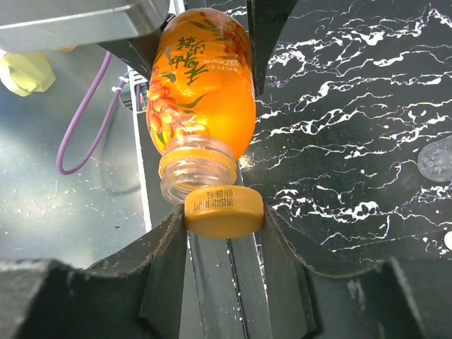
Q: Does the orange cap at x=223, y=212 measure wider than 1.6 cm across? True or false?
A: true
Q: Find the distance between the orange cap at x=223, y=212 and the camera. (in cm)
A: ~11.9 cm
